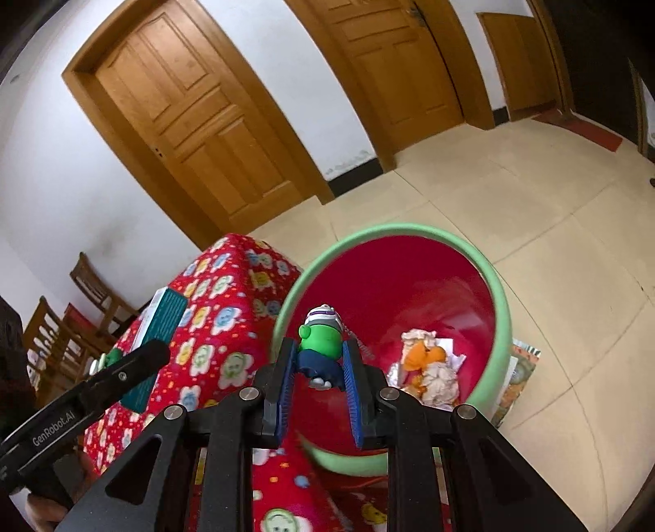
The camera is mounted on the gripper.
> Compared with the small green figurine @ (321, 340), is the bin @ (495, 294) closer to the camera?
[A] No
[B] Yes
A
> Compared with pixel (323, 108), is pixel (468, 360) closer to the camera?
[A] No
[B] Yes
B
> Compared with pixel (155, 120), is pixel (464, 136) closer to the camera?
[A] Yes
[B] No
B
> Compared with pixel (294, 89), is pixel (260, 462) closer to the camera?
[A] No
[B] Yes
B
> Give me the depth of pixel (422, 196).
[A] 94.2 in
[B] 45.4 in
B
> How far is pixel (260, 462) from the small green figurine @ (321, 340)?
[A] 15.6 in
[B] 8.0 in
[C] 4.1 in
C
